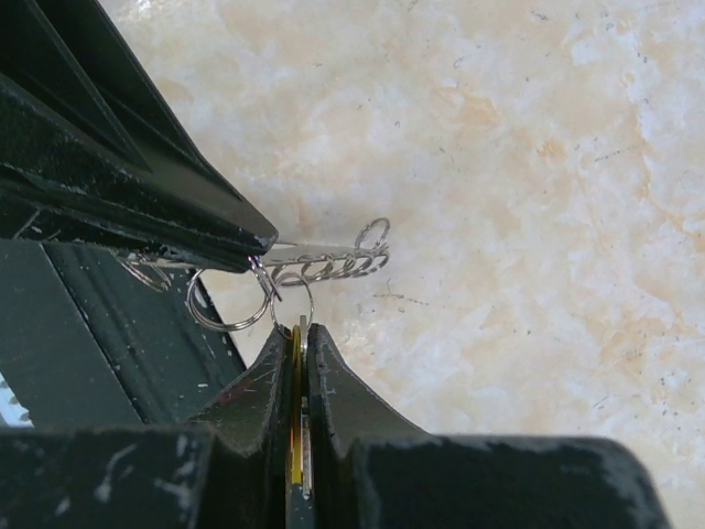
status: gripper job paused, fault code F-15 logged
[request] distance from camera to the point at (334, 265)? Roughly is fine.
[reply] 27cm
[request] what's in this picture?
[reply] A close-up of dark gripper jaws next to a bunch of silver wire rings, above a beige marbled surface.
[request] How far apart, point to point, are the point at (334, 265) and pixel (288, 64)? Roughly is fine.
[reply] 11cm
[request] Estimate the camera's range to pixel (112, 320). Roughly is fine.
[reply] 25cm
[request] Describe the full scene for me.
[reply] Dark gripper jaws come in from the bottom of the frame, closed around something thin with a yellow strip visible between them. Several silver wire rings hang near the jaw tips and by a dark, scuffed part at the upper left, with more rings in a row beside them. Behind it all is a cream and beige marbled surface with small dark specks.
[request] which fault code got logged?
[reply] F-15
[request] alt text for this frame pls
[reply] Dark gripper jaws and silver metal rings over a cream marbled surface.
